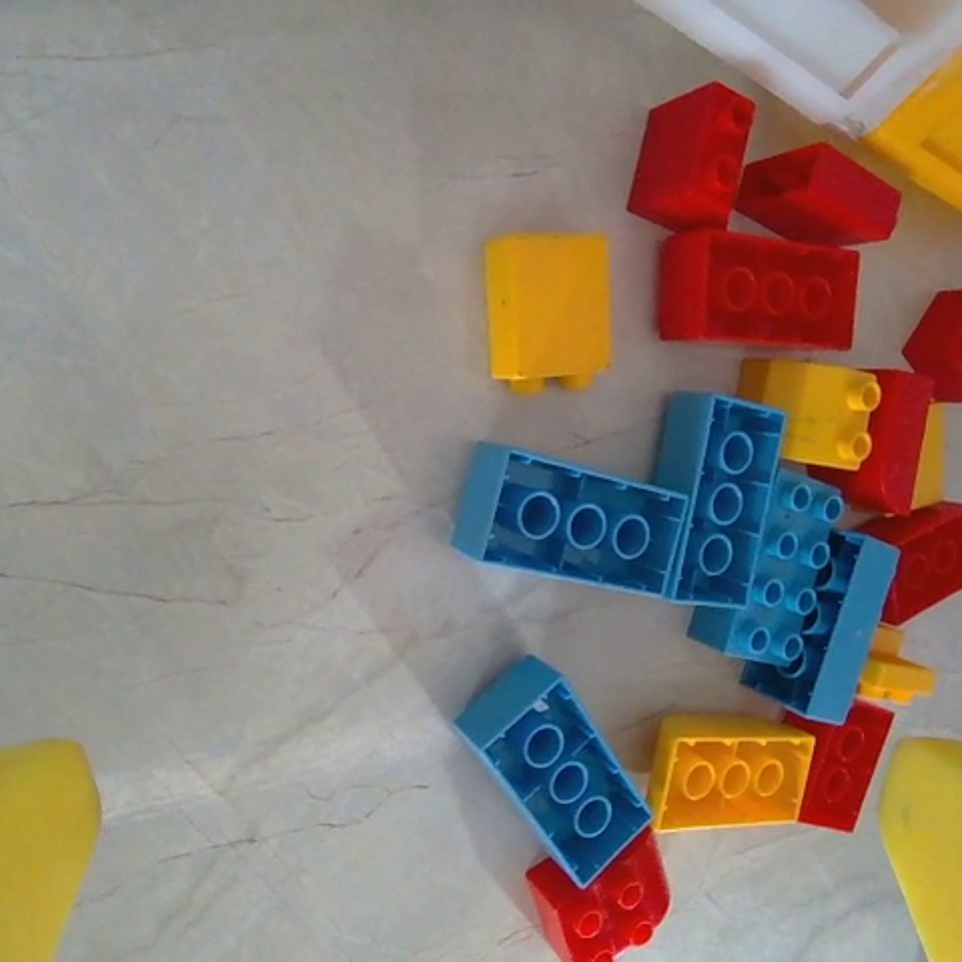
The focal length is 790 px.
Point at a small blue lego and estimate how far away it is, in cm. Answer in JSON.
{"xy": [816, 686], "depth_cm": 25.9}
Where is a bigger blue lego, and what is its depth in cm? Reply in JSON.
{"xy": [530, 730], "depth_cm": 22.1}
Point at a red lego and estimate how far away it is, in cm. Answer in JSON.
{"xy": [696, 135], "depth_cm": 21.5}
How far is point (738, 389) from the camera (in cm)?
26.6
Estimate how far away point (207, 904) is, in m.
0.210
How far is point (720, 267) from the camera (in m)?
0.229
